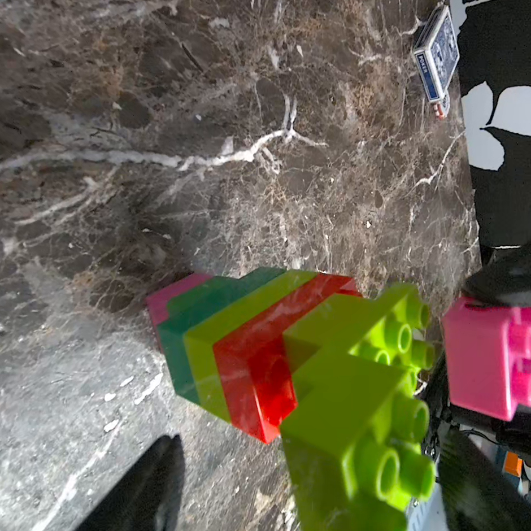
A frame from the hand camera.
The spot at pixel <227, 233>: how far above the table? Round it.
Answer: 0 centimetres
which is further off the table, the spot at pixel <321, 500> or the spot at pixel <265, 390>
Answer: the spot at pixel <321, 500>
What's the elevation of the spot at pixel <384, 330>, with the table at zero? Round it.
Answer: 13 centimetres
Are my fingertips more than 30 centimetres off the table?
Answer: no
